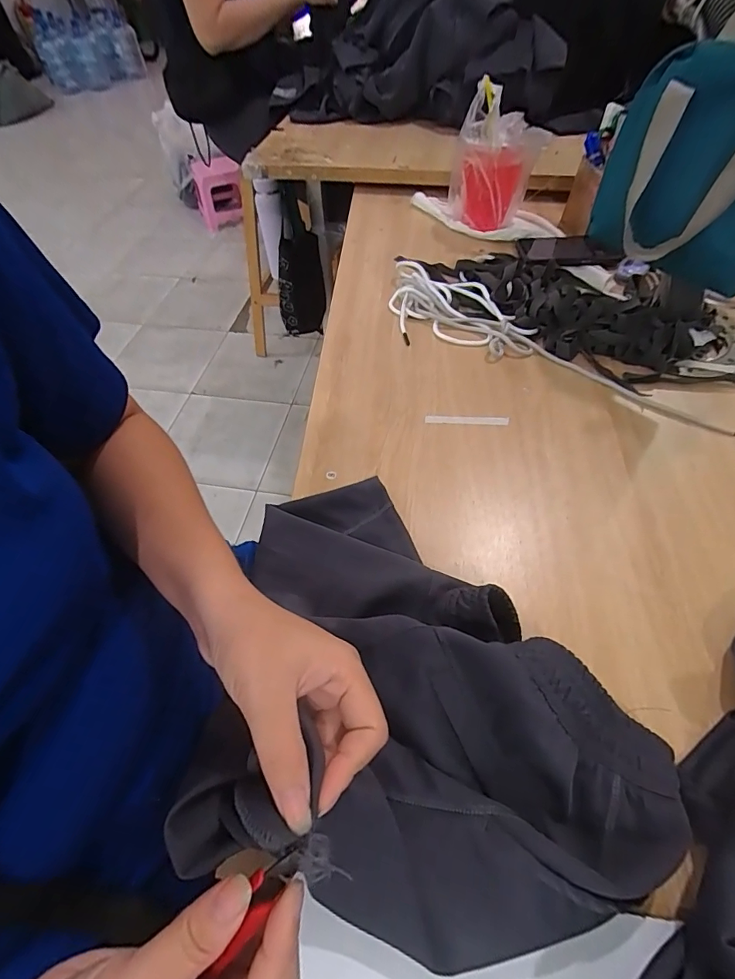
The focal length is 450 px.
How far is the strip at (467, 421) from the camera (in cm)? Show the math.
Opposite edges: (424, 419), (509, 421)
True size ~ 10.2 cm
Size in pixels = sqrt((509 - 424)**2 + (421 - 419)**2) = 85 px
Distance = focal length * true size / size in pixels = 450 * 10.2 / 85 = 54.0 cm
